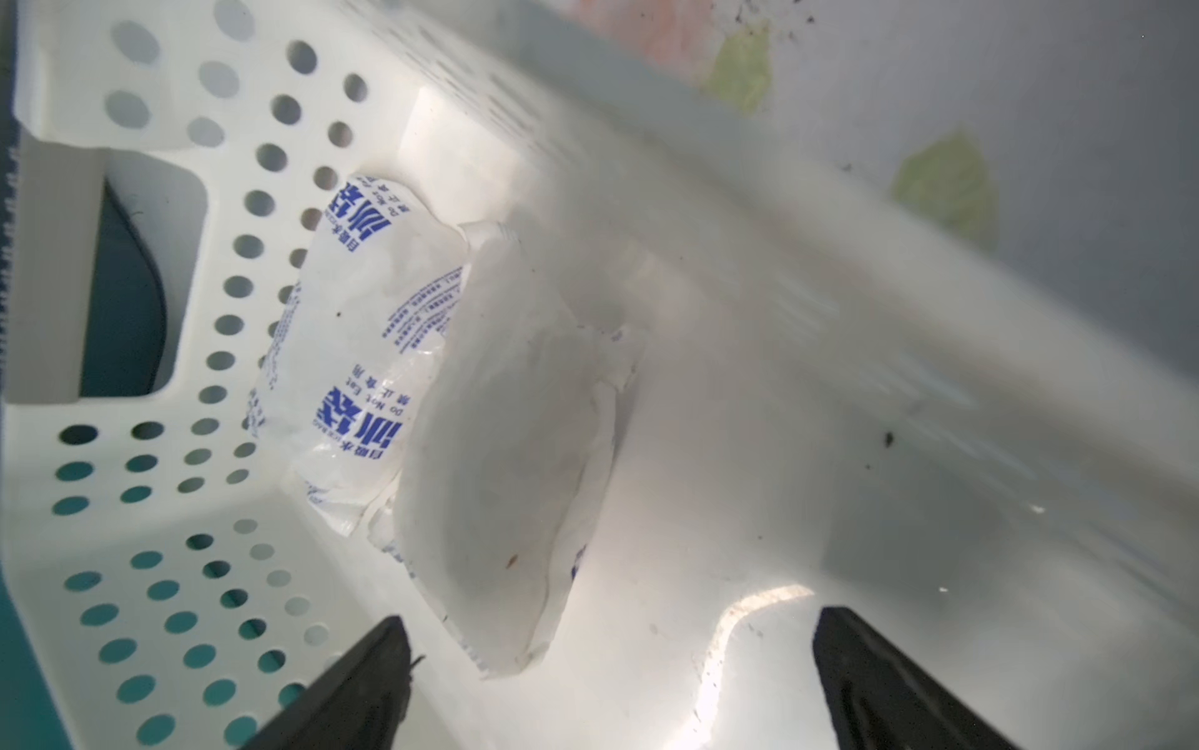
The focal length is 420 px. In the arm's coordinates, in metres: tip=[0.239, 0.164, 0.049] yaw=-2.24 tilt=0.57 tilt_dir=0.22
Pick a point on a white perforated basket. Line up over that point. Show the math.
White perforated basket: pixel (1009, 532)
Spot straight below the gripper: (666, 548)
Offset right in the picture ≈ 0.081 m
Offset up in the picture ≈ 0.020 m
Picture right, in the arm's axes = (cos(yaw), sin(yaw)) = (cos(-2.24), sin(-2.24)) = (-0.620, -0.784)
Picture up, in the arm's axes = (-sin(yaw), cos(yaw)) = (0.784, -0.620)
Move = offset right × picture right + offset up × picture up = 0.081 × (-0.620, -0.784) + 0.020 × (0.784, -0.620) = (-0.035, -0.076) m
Goal = tip + move = (0.239, 0.164) + (-0.035, -0.076) = (0.204, 0.088) m
Distance to move = √((-0.035)² + (-0.076)²) = 0.084 m
Lined up to begin with (within 0.02 m)? 0.084 ≥ 0.02, so no
